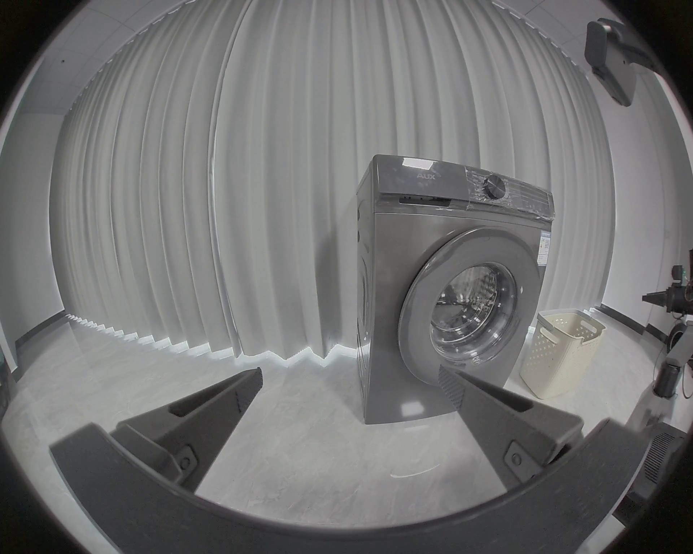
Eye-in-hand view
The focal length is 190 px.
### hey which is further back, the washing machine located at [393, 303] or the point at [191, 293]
The point at [191, 293] is more distant.

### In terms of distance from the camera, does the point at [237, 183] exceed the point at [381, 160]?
yes

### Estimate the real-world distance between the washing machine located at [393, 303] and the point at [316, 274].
Roughly 44.5 centimetres in a straight line.

